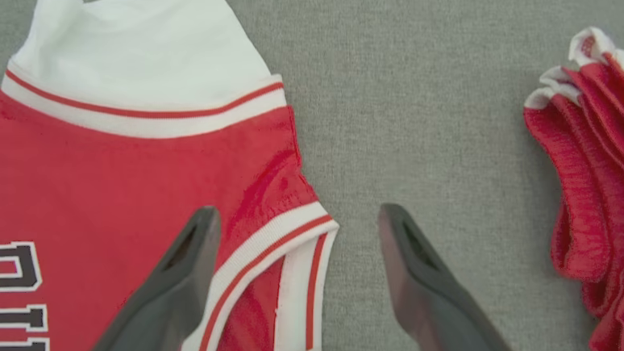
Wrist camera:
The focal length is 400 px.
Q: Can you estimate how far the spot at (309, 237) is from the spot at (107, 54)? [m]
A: Best guess: 0.159 m.
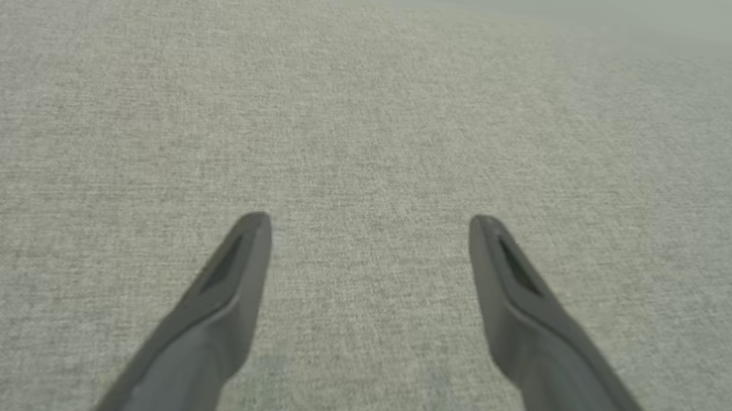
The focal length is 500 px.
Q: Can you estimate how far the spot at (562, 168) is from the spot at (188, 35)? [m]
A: Best guess: 0.192 m.
